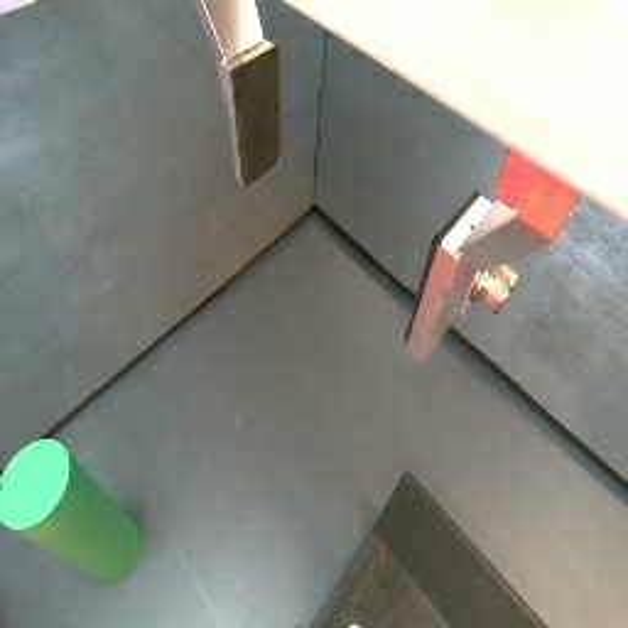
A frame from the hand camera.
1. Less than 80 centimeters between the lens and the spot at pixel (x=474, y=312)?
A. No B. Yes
B
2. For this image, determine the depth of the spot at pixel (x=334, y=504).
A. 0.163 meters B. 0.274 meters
B
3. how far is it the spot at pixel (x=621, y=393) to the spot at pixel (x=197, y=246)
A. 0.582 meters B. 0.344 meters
B
